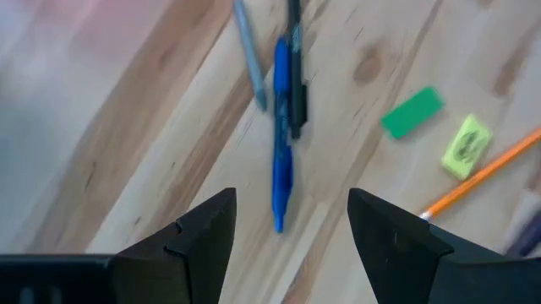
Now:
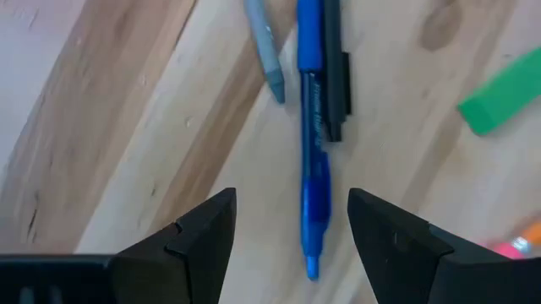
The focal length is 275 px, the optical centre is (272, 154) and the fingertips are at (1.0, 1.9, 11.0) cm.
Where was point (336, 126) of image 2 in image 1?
[297, 129]
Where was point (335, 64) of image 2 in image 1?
[297, 88]
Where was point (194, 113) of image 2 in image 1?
[204, 116]
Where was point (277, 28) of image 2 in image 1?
[264, 62]
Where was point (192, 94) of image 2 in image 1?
[204, 103]
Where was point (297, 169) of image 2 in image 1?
[271, 155]
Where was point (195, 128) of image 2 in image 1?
[204, 126]
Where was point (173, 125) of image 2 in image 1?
[189, 124]
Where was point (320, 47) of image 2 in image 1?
[288, 77]
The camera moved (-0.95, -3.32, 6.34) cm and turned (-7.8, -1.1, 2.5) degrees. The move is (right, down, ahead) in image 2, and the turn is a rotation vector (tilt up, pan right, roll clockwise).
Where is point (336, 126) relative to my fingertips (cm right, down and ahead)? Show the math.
Same point in image 1: (297, 129)
Lens distortion: small
Without the rotation = (297, 129) rotated by (7.8, 1.1, -2.5) degrees = (301, 89)
Disparity in y = 89 - 126 = -37 px
Pixels from centre = 89 - 154 = -65 px
Depth = (focal length · move down - pixels from centre · move ahead) / disparity = (275 · (-3.32) - (-65) · 6.34) / (-37) = (-913 - (-412.1)) / (-37) = -500.9 / (-37) = 13.5 cm
Right of the camera = (x - centre x) · depth / focal length = (336 - 272) · 13.5 / 275 = 3.1 cm
Down from the camera = (y - centre y) · depth / focal length = (126 - 154) · 13.5 / 275 = -1.4 cm
From the fingertips = (right, down, depth) - fingertips = (3.1, -1.4, 13.5) - (1.0, 1.9, 11.0) = (2.1, -3.3, 2.5) cm
Between the fingers? no
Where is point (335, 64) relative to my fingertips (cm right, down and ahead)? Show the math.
Same point in image 1: (297, 88)
Lens distortion: small
Without the rotation = (297, 88) rotated by (7.8, 1.1, -2.5) degrees = (300, 45)
Disparity in x = 300 - 335 = -35 px
Pixels from centre = 300 - 272 = 28 px
Depth = (focal length · move right - pixels from centre · move ahead) / disparity = (275 · (-0.95) - 28 · 6.34) / (-35) = (-261.25 - 177.52) / (-35) = -438.77 / (-35) = 12.5 cm
Right of the camera = (x - centre x) · depth / focal length = (335 - 272) · 12.5 / 275 = 2.9 cm
Down from the camera = (y - centre y) · depth / focal length = (64 - 154) · 12.5 / 275 = -4.1 cm
From the fingertips = (right, down, depth) - fingertips = (2.9, -4.1, 12.5) - (1.0, 1.9, 11.0) = (1.9, -6.0, 1.5) cm
Between the fingers? no
